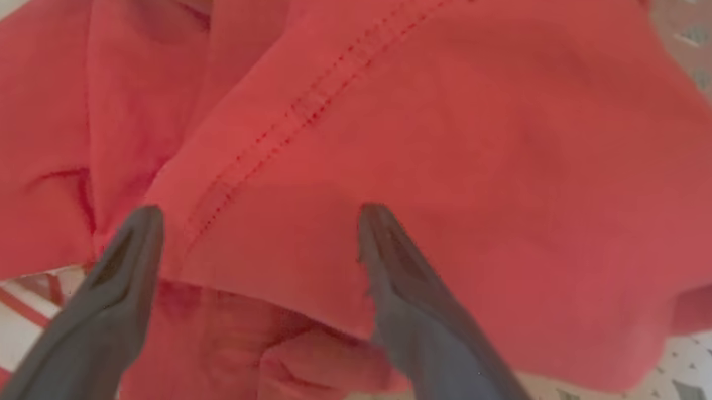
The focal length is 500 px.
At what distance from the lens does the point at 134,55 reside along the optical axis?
133mm

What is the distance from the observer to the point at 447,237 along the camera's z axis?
0.119m

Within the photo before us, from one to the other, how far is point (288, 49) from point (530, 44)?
0.167 feet

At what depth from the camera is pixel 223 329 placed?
0.473 ft

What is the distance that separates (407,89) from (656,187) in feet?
0.182

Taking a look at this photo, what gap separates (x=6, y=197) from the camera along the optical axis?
0.447 feet

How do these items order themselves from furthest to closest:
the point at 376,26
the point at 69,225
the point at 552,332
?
the point at 69,225
the point at 552,332
the point at 376,26

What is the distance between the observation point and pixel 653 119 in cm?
11.1

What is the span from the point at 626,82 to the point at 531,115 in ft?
0.062

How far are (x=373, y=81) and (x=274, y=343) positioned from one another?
8.8cm

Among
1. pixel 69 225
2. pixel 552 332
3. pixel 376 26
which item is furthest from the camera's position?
pixel 69 225

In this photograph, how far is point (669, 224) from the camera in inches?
4.46

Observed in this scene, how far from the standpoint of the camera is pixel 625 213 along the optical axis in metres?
0.115

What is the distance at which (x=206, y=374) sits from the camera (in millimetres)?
147

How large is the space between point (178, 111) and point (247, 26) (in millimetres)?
42

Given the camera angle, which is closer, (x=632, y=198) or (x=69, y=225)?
(x=632, y=198)

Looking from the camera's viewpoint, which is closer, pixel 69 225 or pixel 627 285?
pixel 627 285

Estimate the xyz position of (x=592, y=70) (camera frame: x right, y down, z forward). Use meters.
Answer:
(0.048, -0.027, 0.109)

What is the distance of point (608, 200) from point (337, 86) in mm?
63

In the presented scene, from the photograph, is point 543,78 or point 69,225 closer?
point 543,78

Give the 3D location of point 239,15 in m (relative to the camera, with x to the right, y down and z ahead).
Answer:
(-0.028, -0.044, 0.112)

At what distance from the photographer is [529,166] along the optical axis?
117 mm

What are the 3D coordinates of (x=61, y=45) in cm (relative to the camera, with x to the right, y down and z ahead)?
(-8.8, -4.6, 13.3)
